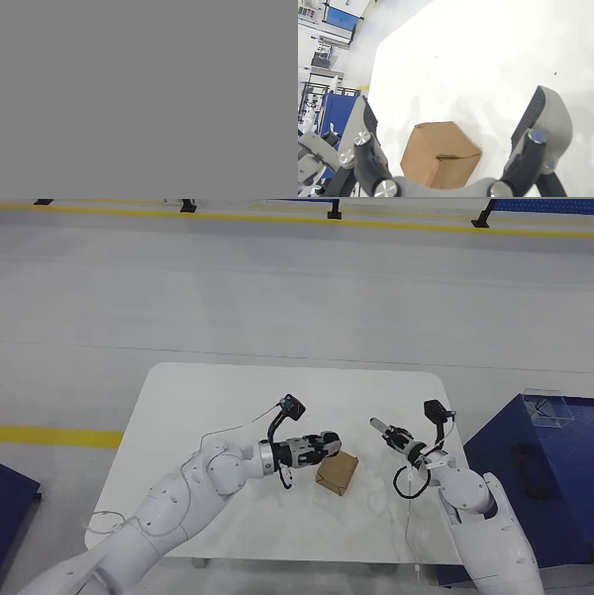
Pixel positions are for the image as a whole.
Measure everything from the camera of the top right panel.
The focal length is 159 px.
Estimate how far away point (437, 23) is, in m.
0.41
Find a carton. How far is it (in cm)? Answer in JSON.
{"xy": [440, 153], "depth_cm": 20.8}
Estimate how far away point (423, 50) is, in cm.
44.0
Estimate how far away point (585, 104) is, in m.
0.16
